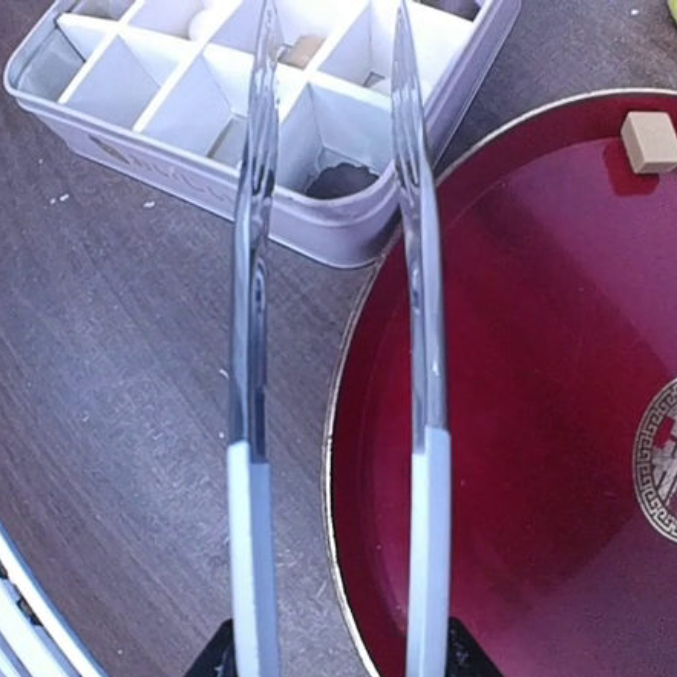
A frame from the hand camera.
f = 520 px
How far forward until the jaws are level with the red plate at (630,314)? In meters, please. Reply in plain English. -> Only counting the approach direction, the red plate at (630,314) is forward of the fingertip plane by 0.111 m.
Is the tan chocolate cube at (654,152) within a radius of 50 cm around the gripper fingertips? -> yep
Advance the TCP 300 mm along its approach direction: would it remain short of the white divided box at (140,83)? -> nope
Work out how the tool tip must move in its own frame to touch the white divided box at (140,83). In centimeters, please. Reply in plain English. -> Measured from the fingertips in the tool frame, the white divided box at (140,83) lies 8.8 cm left, 12.2 cm up and 16.7 cm forward.
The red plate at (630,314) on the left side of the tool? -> nope
